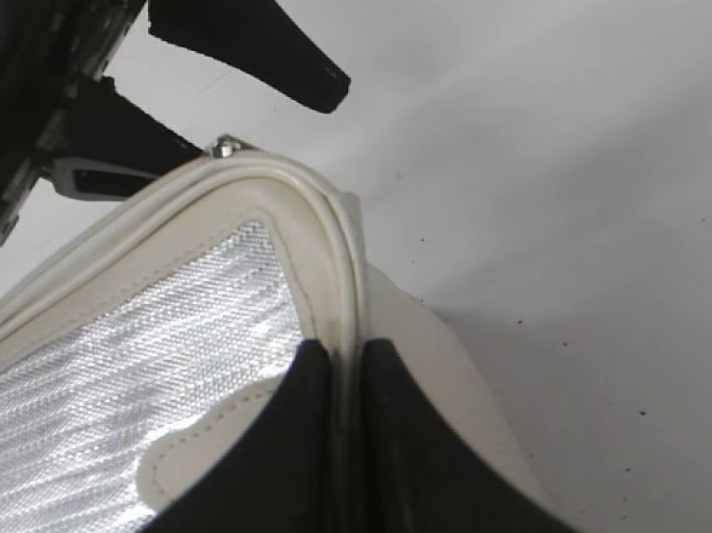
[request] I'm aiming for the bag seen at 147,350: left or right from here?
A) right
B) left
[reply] B
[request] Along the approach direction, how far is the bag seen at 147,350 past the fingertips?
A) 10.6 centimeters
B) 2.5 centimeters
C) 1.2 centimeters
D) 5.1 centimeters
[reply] B
